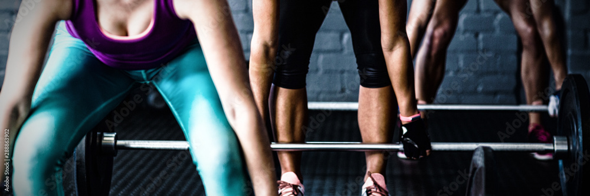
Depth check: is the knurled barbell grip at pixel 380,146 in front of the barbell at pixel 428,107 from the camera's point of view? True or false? true
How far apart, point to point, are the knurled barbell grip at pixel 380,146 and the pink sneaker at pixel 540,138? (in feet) My estimate is 3.2 feet.
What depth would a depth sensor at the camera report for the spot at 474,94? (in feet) 13.3 feet or so.
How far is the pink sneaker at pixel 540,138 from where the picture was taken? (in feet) Close to 9.9 feet.
